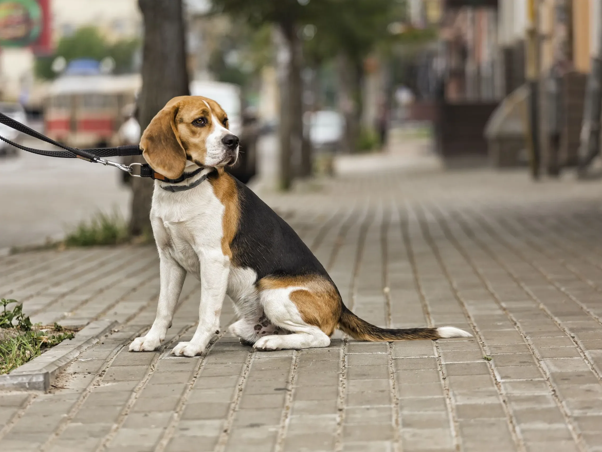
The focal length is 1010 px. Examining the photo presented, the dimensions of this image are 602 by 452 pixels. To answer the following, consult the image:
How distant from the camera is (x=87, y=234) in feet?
36.2

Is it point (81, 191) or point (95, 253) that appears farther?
point (81, 191)

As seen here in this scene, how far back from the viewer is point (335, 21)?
25475 millimetres

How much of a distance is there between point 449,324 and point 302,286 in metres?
1.27

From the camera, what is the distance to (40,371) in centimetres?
464

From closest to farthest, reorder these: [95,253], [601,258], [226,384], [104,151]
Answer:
[226,384]
[104,151]
[601,258]
[95,253]

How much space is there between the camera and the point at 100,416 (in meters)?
4.19

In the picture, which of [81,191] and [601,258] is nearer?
[601,258]

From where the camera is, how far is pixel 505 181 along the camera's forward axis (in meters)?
20.7

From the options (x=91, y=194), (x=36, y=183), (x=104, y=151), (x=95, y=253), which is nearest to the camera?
(x=104, y=151)

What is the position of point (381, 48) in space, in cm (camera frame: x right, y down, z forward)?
(287, -635, 3621)

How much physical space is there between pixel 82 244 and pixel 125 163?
8.94 meters

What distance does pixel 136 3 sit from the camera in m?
11.2

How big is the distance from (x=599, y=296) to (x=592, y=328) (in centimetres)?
118

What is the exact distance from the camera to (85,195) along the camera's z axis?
20.1 meters

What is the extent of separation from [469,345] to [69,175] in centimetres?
2361

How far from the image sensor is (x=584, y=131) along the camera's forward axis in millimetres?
17485

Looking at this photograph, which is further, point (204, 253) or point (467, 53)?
point (467, 53)

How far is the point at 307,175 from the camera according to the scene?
75.4 feet

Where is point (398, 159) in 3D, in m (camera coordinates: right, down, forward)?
(3.41, -2.30, 35.27)

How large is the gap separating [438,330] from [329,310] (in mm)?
606

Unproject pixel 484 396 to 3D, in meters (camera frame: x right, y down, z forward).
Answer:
(0.78, 0.73, 4.32)

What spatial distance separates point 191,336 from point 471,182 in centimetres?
1554
